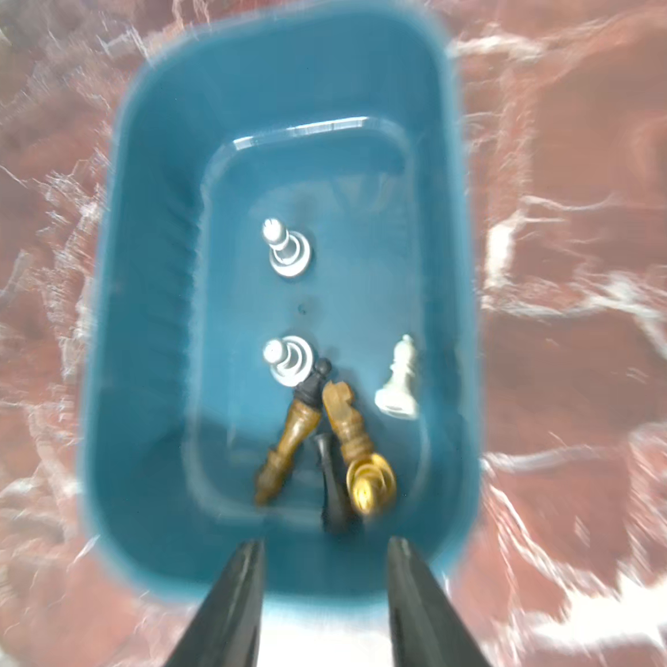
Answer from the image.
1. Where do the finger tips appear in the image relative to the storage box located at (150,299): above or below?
Below.
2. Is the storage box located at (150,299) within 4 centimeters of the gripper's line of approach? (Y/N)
N.
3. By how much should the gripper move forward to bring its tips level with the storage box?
About 13.3 centimeters.
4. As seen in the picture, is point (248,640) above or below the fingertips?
Below.
